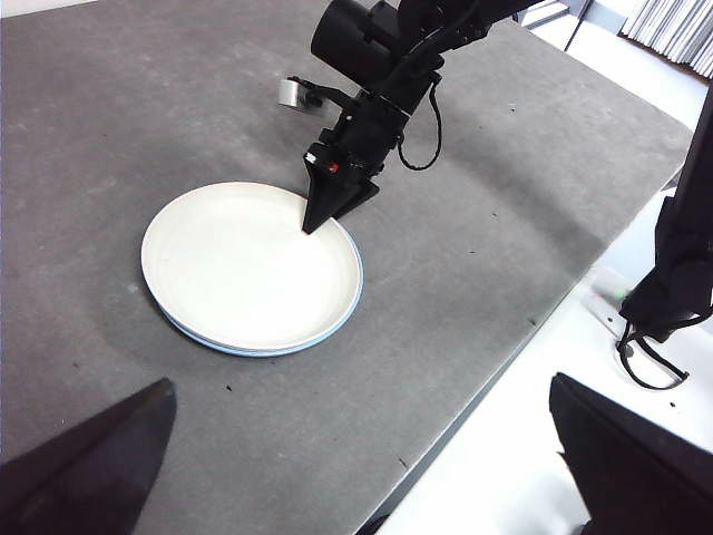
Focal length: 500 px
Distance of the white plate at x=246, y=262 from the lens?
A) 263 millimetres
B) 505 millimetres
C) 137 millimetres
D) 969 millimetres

B) 505 millimetres

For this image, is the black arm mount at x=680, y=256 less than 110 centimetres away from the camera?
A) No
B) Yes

B) Yes

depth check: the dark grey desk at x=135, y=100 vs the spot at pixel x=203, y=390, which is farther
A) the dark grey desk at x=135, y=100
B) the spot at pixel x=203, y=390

A) the dark grey desk at x=135, y=100

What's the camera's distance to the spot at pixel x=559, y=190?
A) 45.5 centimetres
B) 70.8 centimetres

B) 70.8 centimetres

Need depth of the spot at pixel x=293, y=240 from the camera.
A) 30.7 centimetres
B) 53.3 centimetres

B) 53.3 centimetres

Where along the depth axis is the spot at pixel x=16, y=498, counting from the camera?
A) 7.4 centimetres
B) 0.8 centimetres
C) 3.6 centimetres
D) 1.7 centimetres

A) 7.4 centimetres

